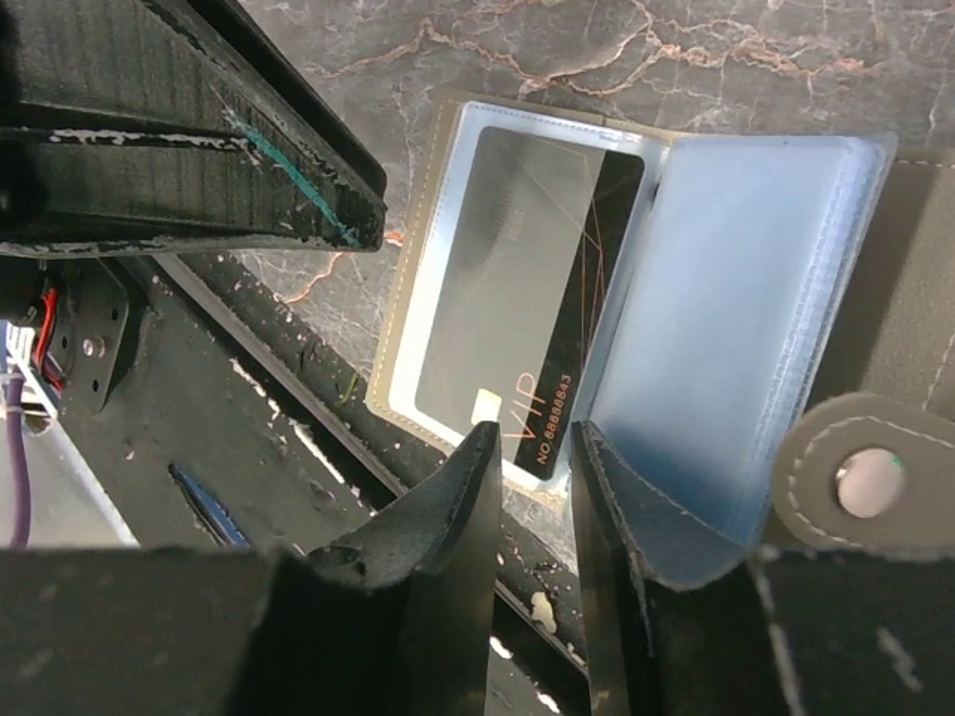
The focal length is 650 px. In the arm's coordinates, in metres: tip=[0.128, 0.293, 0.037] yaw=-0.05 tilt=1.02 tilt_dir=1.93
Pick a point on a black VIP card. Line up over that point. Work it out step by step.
Black VIP card: at (551, 190)
Going straight down, the gripper lands at: (593, 425)
Offset right in the image ≈ -0.005 m
Offset up in the image ≈ 0.061 m
Image right, in the arm's axes = (cos(yaw), sin(yaw)) = (cos(-0.05), sin(-0.05)) = (0.999, -0.050)
Image up, in the arm's axes = (-sin(yaw), cos(yaw)) = (0.050, 0.999)
Move = offset right · image right + offset up · image up = -0.005 · (0.999, -0.050) + 0.061 · (0.050, 0.999) = (-0.002, 0.061) m
New position = tip + move = (0.128, 0.293) + (-0.002, 0.061) = (0.126, 0.354) m
Length of the move = √((-0.002)² + 0.061²) = 0.061 m
Lined up already (within 0.02 m)? 0.061 ≥ 0.02, so no
